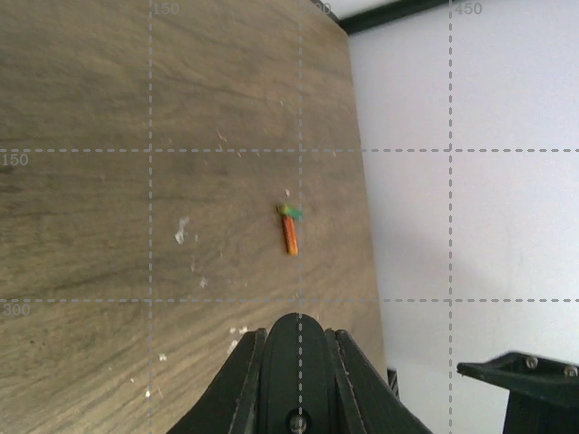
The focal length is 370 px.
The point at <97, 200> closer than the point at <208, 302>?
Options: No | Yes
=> Yes
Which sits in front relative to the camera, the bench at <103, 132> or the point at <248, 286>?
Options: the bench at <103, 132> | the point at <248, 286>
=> the bench at <103, 132>
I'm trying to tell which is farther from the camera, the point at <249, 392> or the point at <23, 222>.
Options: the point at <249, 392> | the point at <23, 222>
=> the point at <23, 222>
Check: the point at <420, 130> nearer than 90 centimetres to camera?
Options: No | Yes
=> Yes
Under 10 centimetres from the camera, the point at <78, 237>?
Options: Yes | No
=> No
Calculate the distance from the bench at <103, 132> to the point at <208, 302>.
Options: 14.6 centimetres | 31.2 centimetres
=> 14.6 centimetres
